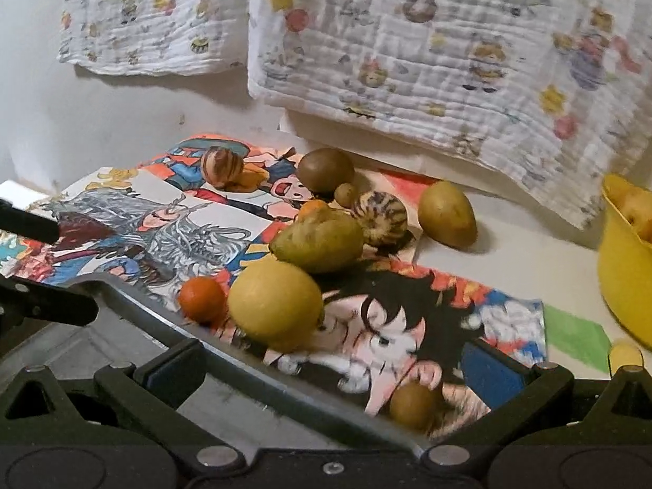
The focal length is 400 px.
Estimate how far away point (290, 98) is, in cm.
41.6
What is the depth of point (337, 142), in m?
0.47
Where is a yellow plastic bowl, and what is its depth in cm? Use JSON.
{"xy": [645, 287], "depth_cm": 24.6}
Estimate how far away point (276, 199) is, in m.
0.44
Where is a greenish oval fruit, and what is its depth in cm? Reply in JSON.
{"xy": [445, 213], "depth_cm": 36.8}
